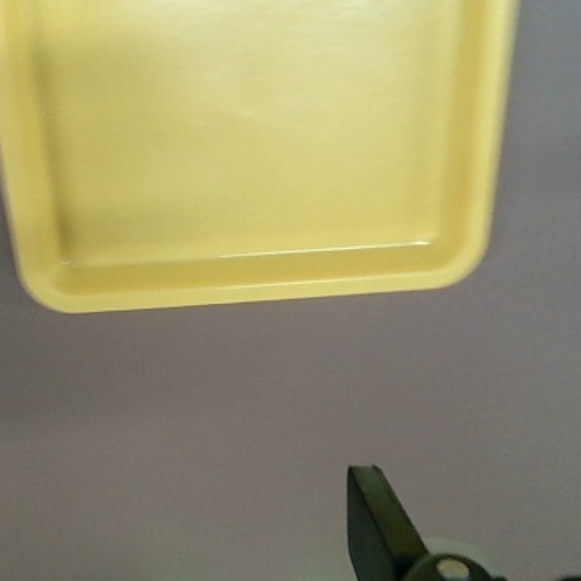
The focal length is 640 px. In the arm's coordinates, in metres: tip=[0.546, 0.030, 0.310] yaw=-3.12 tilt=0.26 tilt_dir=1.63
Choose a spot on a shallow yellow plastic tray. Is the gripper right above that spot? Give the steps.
Shallow yellow plastic tray: pixel (248, 88)
Where the gripper would land: (177, 171)
Offset right in the picture ≈ 0.050 m
Offset up in the picture ≈ 0.057 m
Picture right, in the arm's axes = (cos(yaw), sin(yaw)) = (cos(-3.12), sin(-3.12)) = (-1.000, -0.022)
Picture up, in the arm's axes = (-sin(yaw), cos(yaw)) = (0.022, -1.000)
Move = offset right × picture right + offset up × picture up = 0.050 × (-1.000, -0.022) + 0.057 × (0.022, -1.000) = (-0.049, -0.058) m
Goal = tip + move = (0.546, 0.030) + (-0.049, -0.058) = (0.497, -0.028) m
Length of the move = √((-0.049)² + (-0.058)²) = 0.076 m
Lined up (within 0.02 m)? 0.076 ≥ 0.02, so no
